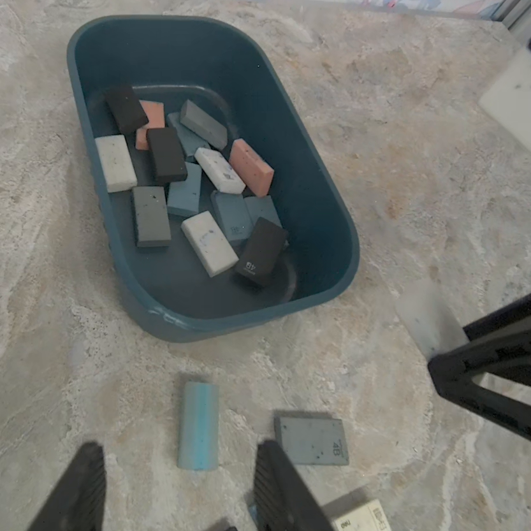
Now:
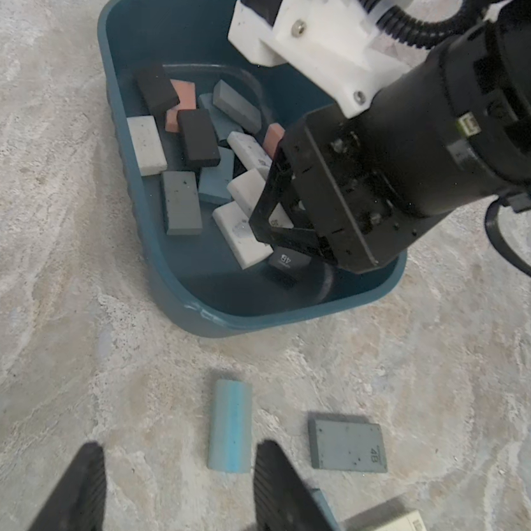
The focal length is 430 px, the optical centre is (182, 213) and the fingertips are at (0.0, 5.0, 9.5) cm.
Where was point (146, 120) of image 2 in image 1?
[116, 139]
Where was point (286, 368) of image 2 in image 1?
[253, 369]
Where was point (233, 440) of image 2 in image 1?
[200, 439]
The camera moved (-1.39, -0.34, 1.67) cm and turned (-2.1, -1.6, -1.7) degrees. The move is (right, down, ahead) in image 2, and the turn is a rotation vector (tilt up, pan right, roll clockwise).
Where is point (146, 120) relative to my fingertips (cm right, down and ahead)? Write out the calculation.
Same point in image 1: (116, 139)
Lens distortion: small
Corrected for the turn = (116, 139) rotated by (2.1, 1.6, 1.7) degrees = (130, 121)
Parallax in x = 130 - 146 = -16 px
Pixels from centre = 130 - 182 = -52 px
Depth = (focal length * move right - pixels from centre * move ahead) / parallax = (430 * (-1.39) - (-52) * 1.67) / (-16) = (-597.7 - (-86.84)) / (-16) = -510.86 / (-16) = 31.9 cm
Right of the camera: about -2.7 cm
Down from the camera: about -6.4 cm
From the fingertips = (right, down, depth) - fingertips = (-2.7, -6.4, 31.9) - (0.0, 5.0, 9.5) = (-2.7, -11.4, 22.4) cm
If I closed now, would that point be between the fingertips? no
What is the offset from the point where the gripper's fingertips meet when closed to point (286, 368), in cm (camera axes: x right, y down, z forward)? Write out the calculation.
Same point in image 1: (253, 369)
Lens distortion: small
Corrected for the turn = (253, 369) rotated by (2.1, 1.6, 1.7) degrees = (260, 354)
Parallax in x = 260 - 286 = -26 px
Pixels from centre = 260 - 182 = 78 px
Depth = (focal length * move right - pixels from centre * move ahead) / parallax = (430 * (-1.39) - 78 * 1.67) / (-26) = (-597.7 - 130.26) / (-26) = -727.96 / (-26) = 28.0 cm
Right of the camera: about 6.8 cm
Down from the camera: about 9.4 cm
From the fingertips = (right, down, depth) - fingertips = (6.8, 9.4, 28.0) - (0.0, 5.0, 9.5) = (6.8, 4.4, 18.5) cm
If I closed now, would that point be between the fingertips? no
